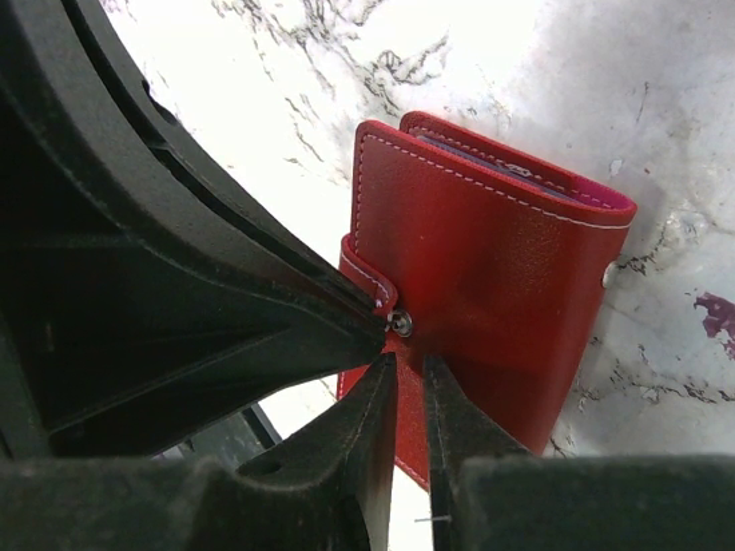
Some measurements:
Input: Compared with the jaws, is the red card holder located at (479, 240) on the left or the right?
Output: right
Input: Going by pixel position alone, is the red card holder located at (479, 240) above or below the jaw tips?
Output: above
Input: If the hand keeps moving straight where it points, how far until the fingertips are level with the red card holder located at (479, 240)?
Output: 9mm
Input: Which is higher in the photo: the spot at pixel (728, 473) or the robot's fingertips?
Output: the robot's fingertips
